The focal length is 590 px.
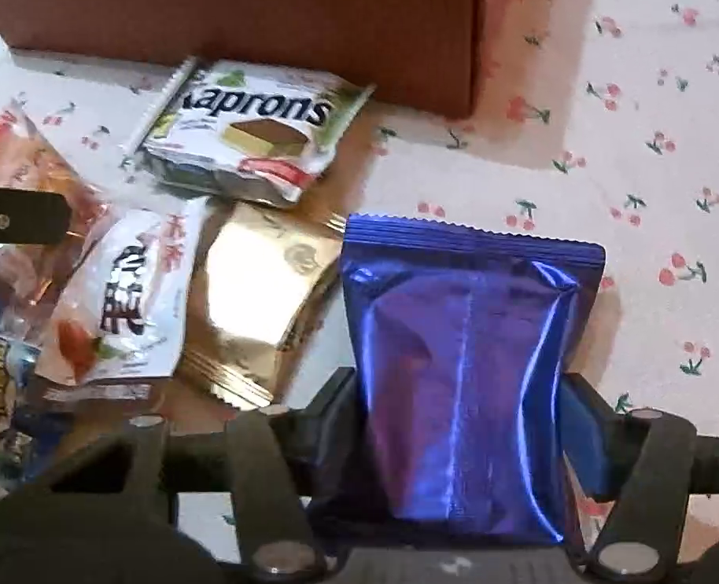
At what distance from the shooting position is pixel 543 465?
0.127 m

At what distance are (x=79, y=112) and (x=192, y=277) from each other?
0.126 metres

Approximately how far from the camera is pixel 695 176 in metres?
0.198

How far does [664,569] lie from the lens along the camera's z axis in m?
0.052

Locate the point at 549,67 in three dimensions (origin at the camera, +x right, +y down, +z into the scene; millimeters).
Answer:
(78, -95, 225)

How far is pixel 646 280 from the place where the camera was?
186mm

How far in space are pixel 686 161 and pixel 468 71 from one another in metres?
0.095

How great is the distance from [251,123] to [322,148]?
0.096ft

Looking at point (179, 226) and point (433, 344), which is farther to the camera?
point (179, 226)

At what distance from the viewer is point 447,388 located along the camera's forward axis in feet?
0.451

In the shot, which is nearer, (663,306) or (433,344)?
(433,344)

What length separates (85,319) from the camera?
18.1cm

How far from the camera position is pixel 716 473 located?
0.077 metres

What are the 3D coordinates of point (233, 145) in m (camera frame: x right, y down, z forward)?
(-0.046, -0.051, 0.201)

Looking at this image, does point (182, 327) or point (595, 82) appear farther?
point (595, 82)

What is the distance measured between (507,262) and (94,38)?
231mm

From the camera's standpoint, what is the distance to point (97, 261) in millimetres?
192

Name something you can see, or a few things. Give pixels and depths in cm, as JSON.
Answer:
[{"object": "plain blue foil pouch", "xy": [466, 378], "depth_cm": 13.8}]
